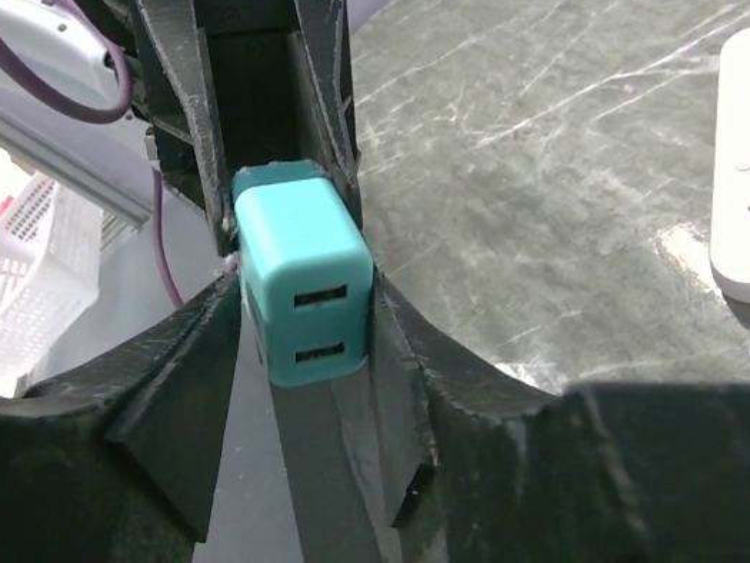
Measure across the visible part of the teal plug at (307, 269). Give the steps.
Real span ≈ 5.5 cm
Edge pixels: (286, 163), (329, 379)
Apparent span = √((329 - 286)² + (379 - 163)²) = 220 px
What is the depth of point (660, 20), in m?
0.384
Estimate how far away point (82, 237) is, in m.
0.801
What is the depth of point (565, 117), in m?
0.396
